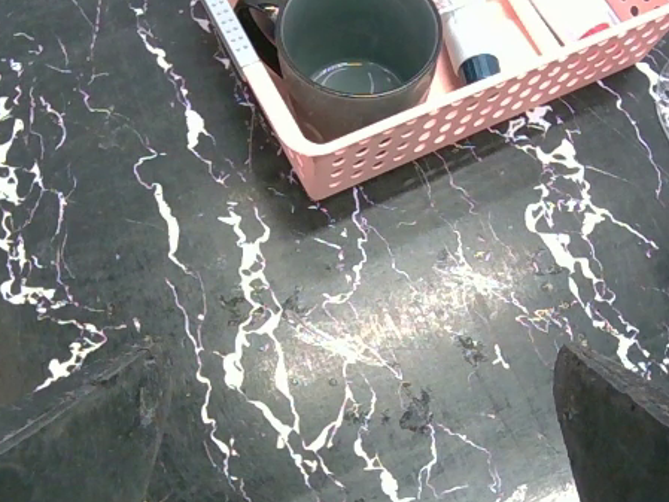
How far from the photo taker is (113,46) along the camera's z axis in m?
0.448

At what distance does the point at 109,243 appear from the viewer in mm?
402

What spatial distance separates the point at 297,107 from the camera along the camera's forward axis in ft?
1.243

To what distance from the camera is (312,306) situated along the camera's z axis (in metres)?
0.393

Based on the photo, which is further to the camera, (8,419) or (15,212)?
(15,212)

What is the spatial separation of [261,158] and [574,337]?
0.230m

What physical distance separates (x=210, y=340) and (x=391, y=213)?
138 millimetres

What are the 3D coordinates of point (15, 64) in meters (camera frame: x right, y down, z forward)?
(-0.210, -0.123, 0.440)

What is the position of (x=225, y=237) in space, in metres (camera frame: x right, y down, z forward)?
(-0.067, -0.008, 0.406)

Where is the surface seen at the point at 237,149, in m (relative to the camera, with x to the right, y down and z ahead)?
(-0.062, -0.066, 0.427)

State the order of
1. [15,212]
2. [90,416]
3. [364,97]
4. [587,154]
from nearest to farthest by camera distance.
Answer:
1. [90,416]
2. [364,97]
3. [15,212]
4. [587,154]

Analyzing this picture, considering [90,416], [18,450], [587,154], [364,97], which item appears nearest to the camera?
[18,450]

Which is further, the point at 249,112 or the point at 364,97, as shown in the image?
the point at 249,112

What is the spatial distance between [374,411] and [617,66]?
0.955 feet

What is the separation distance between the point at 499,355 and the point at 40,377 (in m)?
0.269

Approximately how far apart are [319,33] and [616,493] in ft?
1.096

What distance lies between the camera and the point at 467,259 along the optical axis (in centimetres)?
40.7

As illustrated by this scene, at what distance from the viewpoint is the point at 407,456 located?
0.366 metres

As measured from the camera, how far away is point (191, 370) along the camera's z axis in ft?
1.241

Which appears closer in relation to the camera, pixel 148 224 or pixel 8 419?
pixel 8 419

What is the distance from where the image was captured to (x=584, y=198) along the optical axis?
1.397 feet

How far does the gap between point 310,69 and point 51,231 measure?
18.7cm

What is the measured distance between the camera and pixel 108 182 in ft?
1.362
